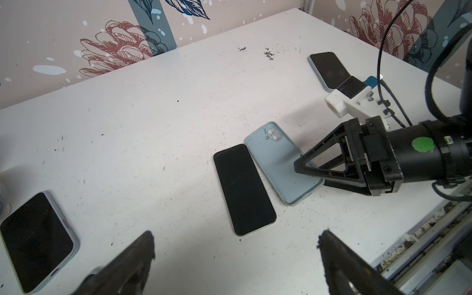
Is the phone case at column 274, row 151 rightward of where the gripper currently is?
Yep
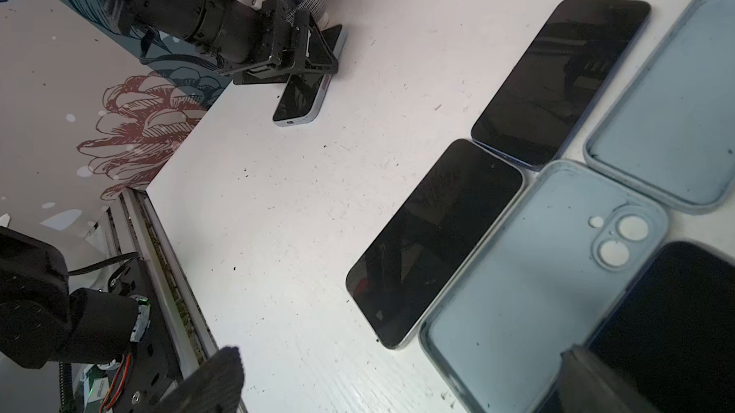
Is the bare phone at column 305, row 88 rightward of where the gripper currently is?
Nope
